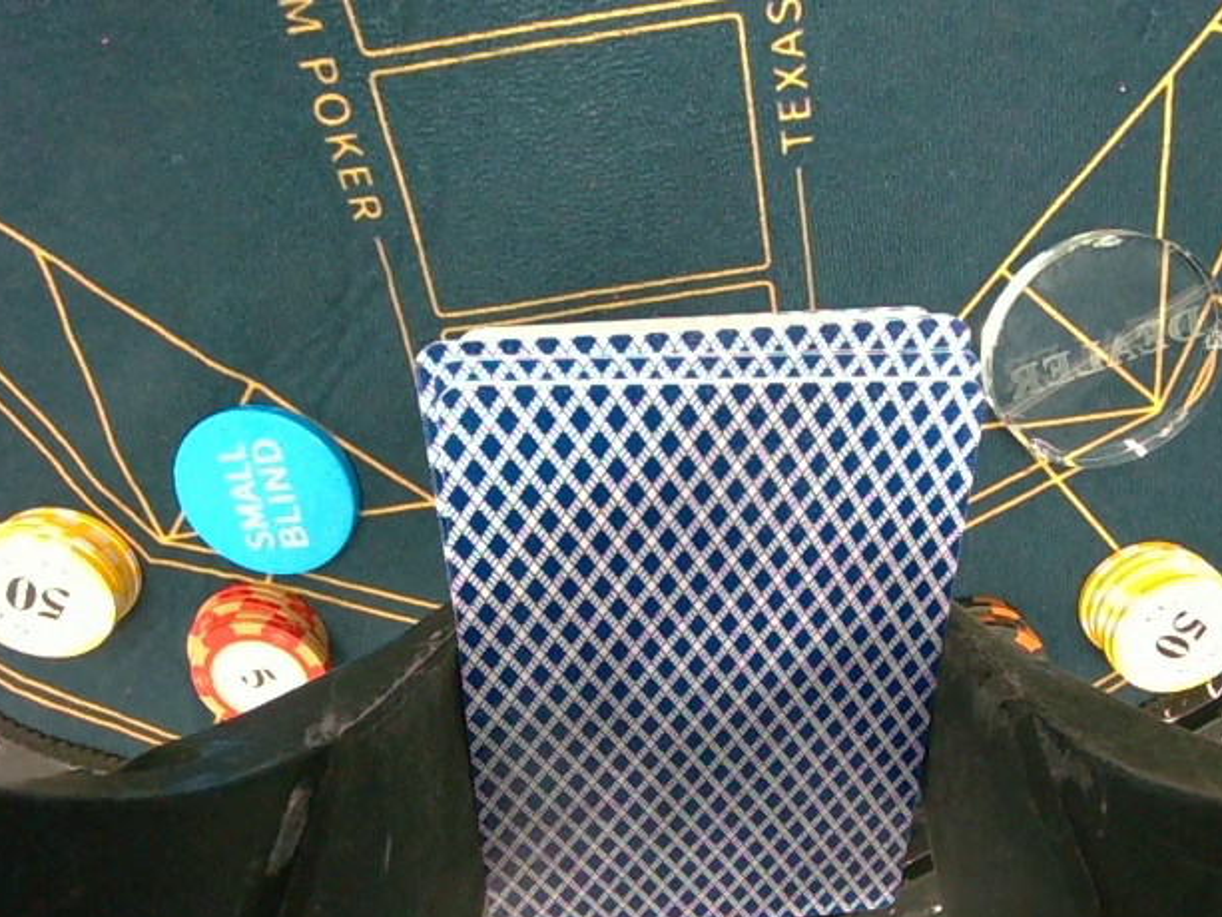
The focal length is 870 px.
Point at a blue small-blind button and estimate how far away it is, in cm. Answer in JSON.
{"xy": [268, 493], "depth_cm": 23.8}
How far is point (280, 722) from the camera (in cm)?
8.5
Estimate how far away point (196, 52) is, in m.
0.196
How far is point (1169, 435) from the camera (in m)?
0.238
